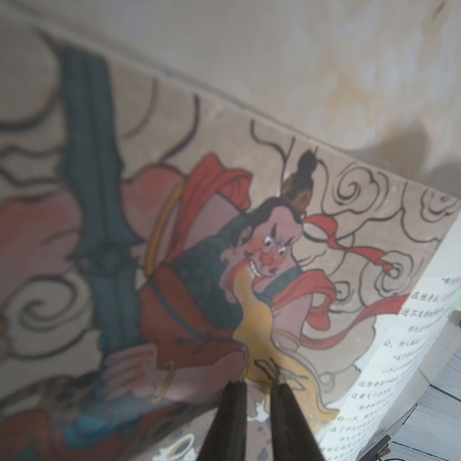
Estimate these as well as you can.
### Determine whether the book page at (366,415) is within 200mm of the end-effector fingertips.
Yes.

